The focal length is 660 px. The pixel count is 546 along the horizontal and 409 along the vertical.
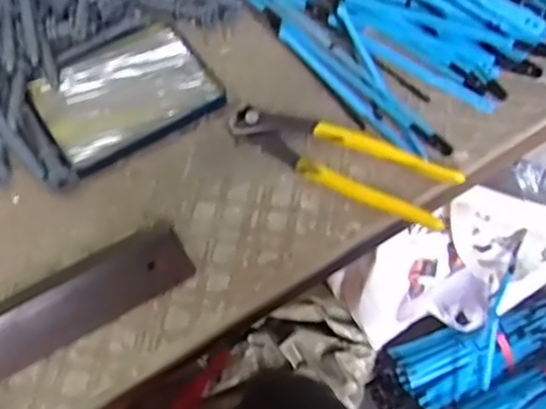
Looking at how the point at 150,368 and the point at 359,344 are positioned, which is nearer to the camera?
the point at 150,368

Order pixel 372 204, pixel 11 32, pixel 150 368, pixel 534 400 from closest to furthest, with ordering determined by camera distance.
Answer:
pixel 150 368
pixel 372 204
pixel 11 32
pixel 534 400

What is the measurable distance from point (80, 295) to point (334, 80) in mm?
240

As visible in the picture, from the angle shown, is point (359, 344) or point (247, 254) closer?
point (247, 254)

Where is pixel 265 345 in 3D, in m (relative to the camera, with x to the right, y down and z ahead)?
(-0.012, 0.224, 1.045)

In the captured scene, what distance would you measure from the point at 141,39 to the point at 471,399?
697 millimetres

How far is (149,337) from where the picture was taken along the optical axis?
0.408m

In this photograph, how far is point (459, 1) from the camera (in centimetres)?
50.1

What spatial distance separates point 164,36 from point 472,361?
2.167ft

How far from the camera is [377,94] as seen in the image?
480 mm

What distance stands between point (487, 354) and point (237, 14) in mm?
632

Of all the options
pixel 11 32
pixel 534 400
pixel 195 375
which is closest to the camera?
pixel 11 32

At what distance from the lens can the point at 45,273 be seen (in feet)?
1.423

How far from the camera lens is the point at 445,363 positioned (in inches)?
37.53

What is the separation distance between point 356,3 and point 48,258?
1.018 feet

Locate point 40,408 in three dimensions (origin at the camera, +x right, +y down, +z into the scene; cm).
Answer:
(-13.7, 12.0, 38.4)

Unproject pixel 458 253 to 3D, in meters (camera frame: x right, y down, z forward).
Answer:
(0.234, 0.062, 0.839)

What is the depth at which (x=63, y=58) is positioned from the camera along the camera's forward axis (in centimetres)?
51.2

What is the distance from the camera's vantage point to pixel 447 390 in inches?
37.22

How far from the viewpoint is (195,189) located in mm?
462

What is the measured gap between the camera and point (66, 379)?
39.4cm

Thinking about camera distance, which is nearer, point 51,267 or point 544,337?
point 51,267

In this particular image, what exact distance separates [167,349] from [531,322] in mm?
751
